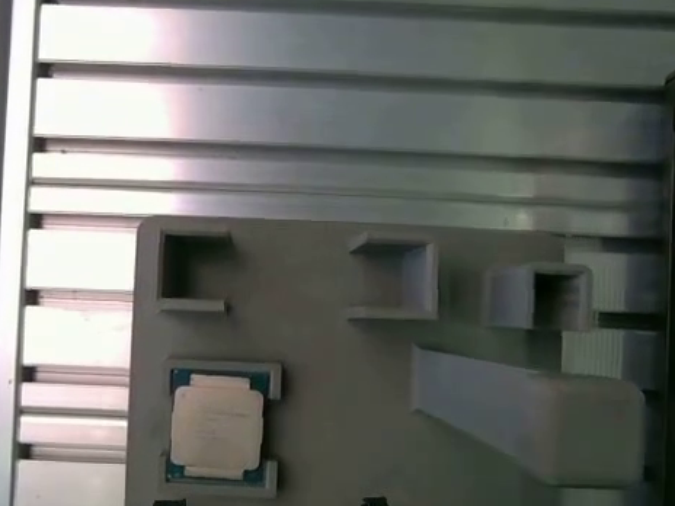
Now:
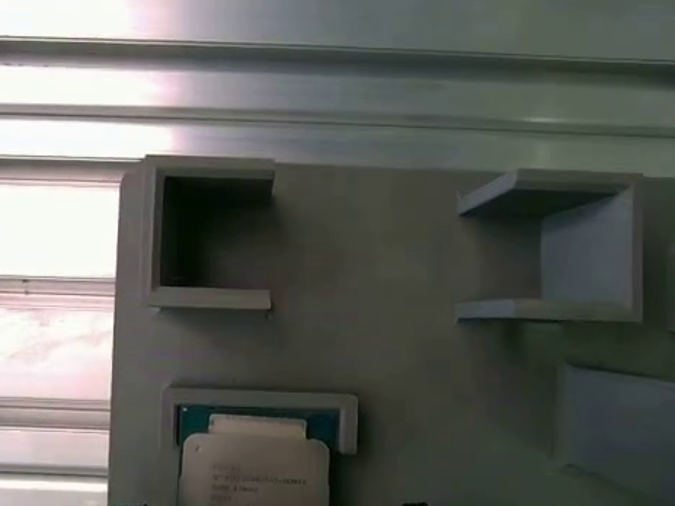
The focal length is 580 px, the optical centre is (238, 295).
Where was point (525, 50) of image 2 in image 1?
[397, 144]
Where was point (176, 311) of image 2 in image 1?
[170, 312]
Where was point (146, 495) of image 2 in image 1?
[152, 426]
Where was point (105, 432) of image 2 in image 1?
[126, 388]
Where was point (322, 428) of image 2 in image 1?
[259, 383]
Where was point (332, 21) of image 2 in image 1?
[272, 125]
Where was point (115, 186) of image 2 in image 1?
[133, 231]
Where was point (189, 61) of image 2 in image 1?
[182, 151]
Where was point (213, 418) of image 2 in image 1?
[193, 376]
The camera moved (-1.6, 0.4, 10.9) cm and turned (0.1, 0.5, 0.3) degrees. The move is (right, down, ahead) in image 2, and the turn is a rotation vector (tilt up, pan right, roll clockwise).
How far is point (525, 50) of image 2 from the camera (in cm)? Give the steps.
In image 1: (397, 144)
Lens distortion: small
With the camera's turn undone = (397, 144) rotated by (-0.1, -0.5, -0.3) degrees = (391, 145)
Disparity in x = 391 - 525 = -134 px
Pixels from centre = 391 - 238 = 153 px
Depth = (focal length * move right - pixels from centre * move ahead) / disparity = (580 * (-1.6) - 153 * 10.9) / (-134) = (-928 - 1667.7) / (-134) = -2595.7 / (-134) = 19.4 cm
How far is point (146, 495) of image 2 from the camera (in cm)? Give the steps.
In image 1: (152, 426)
Lens distortion: small
With the camera's turn undone = (152, 426) rotated by (-0.1, -0.5, -0.3) degrees = (147, 428)
Disparity in y = 428 - 495 = -67 px
Pixels from centre = 428 - 295 = 133 px
Depth = (focal length * move down - pixels from centre * move ahead) / disparity = (580 * 0.4 - 133 * 10.9) / (-67) = (232 - 1449.7) / (-67) = -1217.7 / (-67) = 18.2 cm
